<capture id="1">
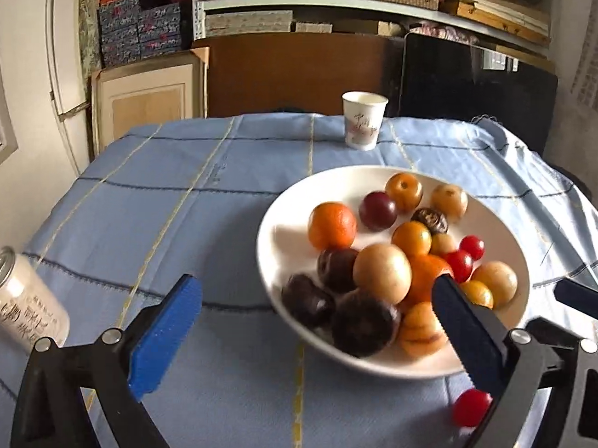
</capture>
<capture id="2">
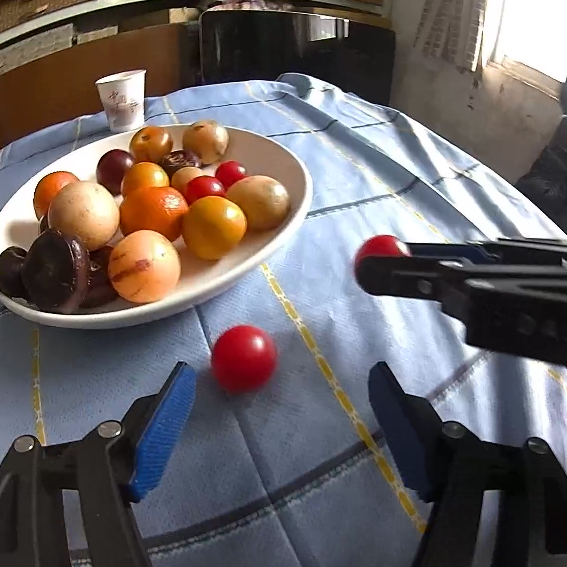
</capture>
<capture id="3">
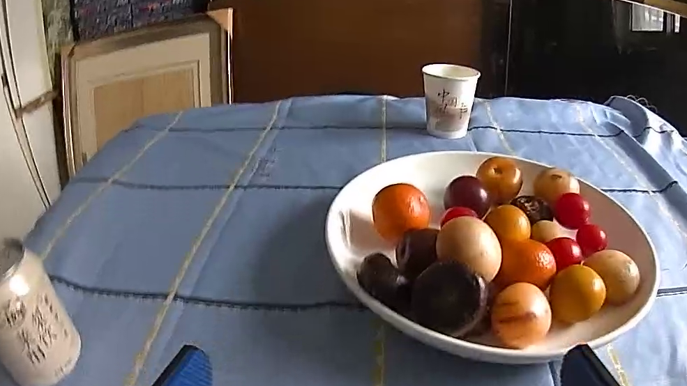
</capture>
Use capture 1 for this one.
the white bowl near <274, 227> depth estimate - 25.2 centimeters.
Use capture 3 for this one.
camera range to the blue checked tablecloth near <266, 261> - 32.9 centimeters.
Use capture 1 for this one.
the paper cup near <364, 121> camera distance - 42.6 centimeters.
